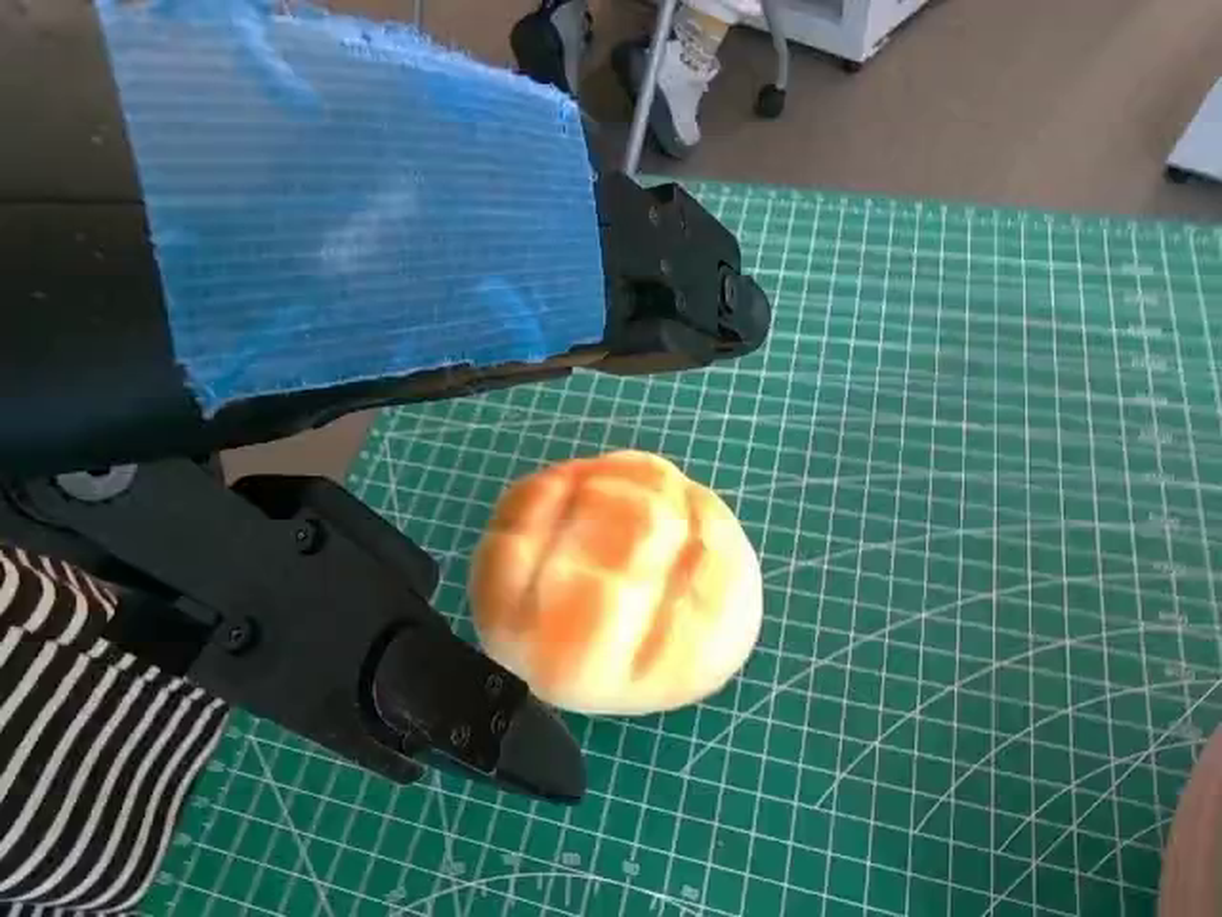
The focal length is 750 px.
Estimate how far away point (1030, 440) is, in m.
0.24
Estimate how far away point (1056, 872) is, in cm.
17.9
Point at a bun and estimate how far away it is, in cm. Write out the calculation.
Position in the image: (615, 581)
Opposite edges: (592, 457), (637, 714)
Apparent size = sqrt((637 - 592)^2 + (714 - 457)^2) = 261 px
True size ≈ 6.7 cm
Depth = focal length * true size / apparent size = 750 * 6.7 / 261 = 19.3 cm
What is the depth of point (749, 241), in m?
0.29
